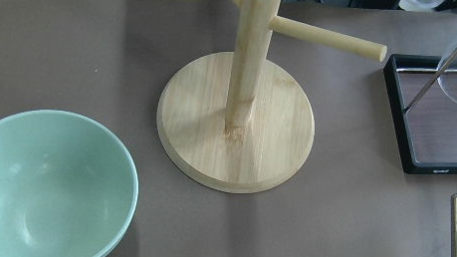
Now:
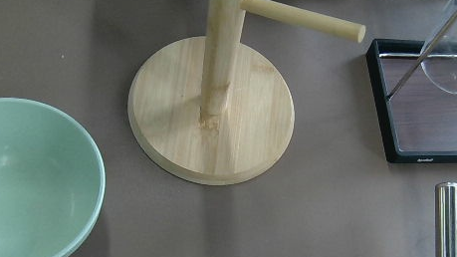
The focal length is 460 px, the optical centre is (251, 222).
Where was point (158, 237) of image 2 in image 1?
[185, 242]
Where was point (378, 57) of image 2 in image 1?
[396, 72]
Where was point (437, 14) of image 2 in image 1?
[452, 30]
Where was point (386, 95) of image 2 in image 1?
[403, 108]
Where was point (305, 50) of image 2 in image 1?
[325, 65]
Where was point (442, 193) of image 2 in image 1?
out of view
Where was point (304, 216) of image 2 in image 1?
[323, 224]
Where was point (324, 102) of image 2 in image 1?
[343, 114]
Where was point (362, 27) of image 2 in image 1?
[384, 47]
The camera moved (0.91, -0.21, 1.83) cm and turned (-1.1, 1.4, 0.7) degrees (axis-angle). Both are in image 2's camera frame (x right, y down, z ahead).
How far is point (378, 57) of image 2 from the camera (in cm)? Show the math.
In image 1: (396, 72)
Lens distortion: small
With the camera's turn undone = (396, 72) rotated by (1.1, -1.4, -0.7) degrees = (383, 62)
Disparity in x = 383 - 378 = 5 px, too small to triangulate
Depth ≈ 45.4 cm
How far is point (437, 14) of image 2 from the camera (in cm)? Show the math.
In image 1: (452, 30)
Lens distortion: small
With the camera's turn undone = (452, 30) rotated by (1.1, -1.4, -0.7) degrees = (438, 19)
Disparity in y = 19 - 14 = 5 px, too small to triangulate
Depth ≈ 51.1 cm
